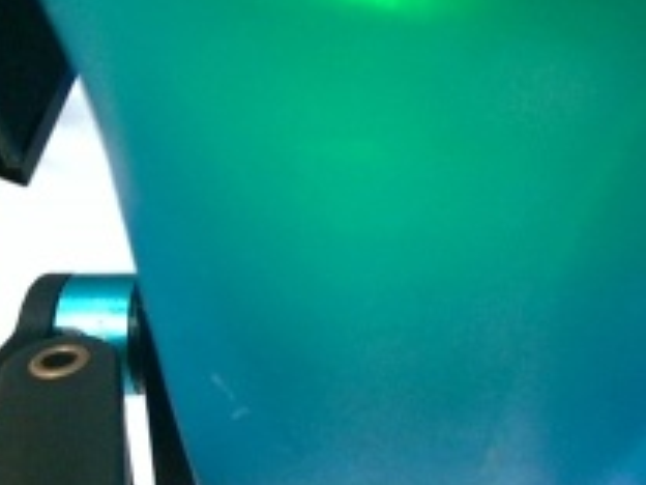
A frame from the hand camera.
- What's the range from the camera to the surface at (448,265) (inches)?
- 1.9 inches.
- Which of the surface at (178,82) and the surface at (85,200) is at the greater distance from the camera?
- The surface at (85,200).
- I'd like the distance from the camera to the surface at (433,439). Give it in inches.
- 2.4 inches.
- Straight-line distance, the surface at (433,439) to the surface at (613,38) (inches)?
- 1.5 inches.
- For this photo, is the surface at (613,38) or the surface at (194,427) closer to the camera?
- The surface at (613,38).
- Estimate how far the surface at (448,265) lies from the surface at (343,477) in the physical scene. Give it in inches.
- 1.1 inches.
- Distance from the surface at (194,427) to the surface at (85,200) (inches)?
- 8.4 inches.
